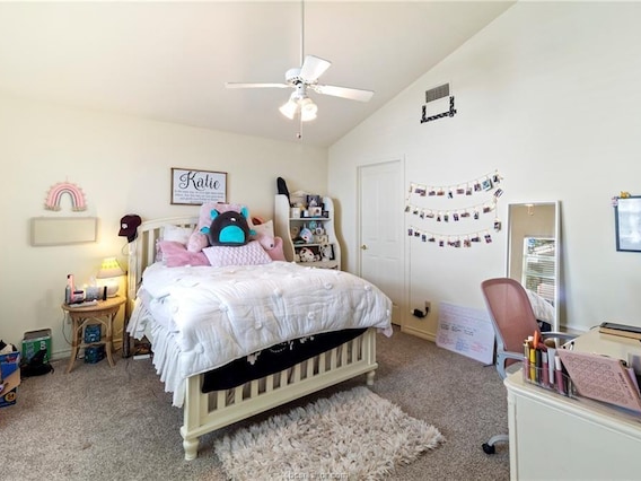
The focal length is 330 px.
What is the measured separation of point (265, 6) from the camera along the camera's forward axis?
95.0 inches

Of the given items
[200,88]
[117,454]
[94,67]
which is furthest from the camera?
[200,88]

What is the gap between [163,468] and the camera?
1.71 m

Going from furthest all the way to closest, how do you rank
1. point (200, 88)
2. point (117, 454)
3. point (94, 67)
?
1. point (200, 88)
2. point (94, 67)
3. point (117, 454)

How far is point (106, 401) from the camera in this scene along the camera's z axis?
91.1 inches

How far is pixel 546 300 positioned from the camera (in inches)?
109

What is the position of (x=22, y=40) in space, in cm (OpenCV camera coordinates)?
(-210, -141, 229)

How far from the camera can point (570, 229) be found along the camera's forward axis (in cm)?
268

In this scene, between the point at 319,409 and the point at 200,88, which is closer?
the point at 319,409

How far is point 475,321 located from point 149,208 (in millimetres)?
3539

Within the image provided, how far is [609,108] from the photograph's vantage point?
2470 millimetres

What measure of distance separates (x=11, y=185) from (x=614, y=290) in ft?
16.2

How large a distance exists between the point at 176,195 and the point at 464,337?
11.1ft

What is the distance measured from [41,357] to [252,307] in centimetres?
227

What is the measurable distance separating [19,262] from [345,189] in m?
3.61

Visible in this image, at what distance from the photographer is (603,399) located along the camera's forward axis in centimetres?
99

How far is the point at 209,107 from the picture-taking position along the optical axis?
3431mm

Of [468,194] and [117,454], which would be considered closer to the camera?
[117,454]

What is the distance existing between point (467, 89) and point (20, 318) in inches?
185

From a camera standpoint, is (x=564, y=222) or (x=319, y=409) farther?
(x=564, y=222)

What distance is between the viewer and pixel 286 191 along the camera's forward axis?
427cm

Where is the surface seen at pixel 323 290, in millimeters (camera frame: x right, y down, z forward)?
(19, 348, 2274)

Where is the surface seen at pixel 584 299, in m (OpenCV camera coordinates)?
(2.10, 0.47, 2.63)
